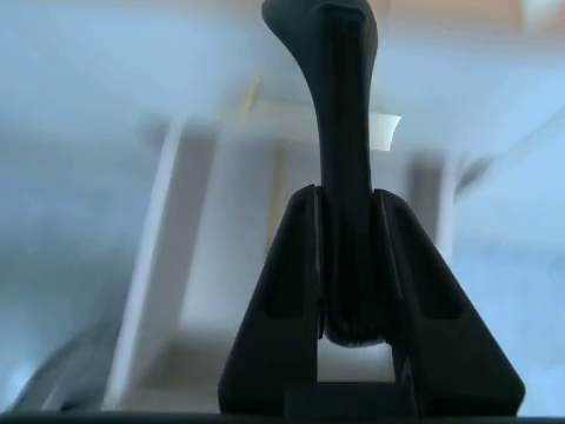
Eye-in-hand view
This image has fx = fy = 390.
farthest of the spot at <516, 316> and the spot at <287, 187>: The spot at <516, 316>.
closest to lens, the spot at <1, 315> or the spot at <446, 184>: The spot at <446, 184>.
distance from camera to the spot at <224, 200>: 568 millimetres.
camera-to-spot at <174, 186> distance: 512 millimetres.
camera depth of the spot at <205, 151>: 567 millimetres.
